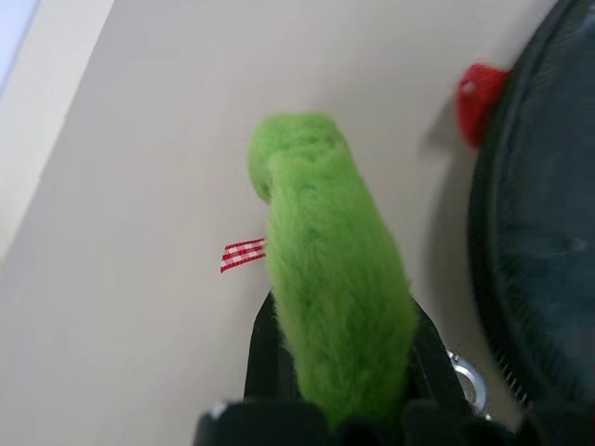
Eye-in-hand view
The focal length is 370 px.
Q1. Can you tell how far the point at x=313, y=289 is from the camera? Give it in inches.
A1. around 2.5 inches

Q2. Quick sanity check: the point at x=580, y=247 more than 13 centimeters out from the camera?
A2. no

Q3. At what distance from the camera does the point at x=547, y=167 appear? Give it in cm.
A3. around 11.3 centimeters

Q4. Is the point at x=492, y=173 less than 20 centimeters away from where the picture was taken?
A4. yes

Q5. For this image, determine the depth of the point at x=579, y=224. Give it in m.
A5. around 0.104 meters

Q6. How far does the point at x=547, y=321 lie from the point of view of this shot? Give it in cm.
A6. around 8.7 centimeters

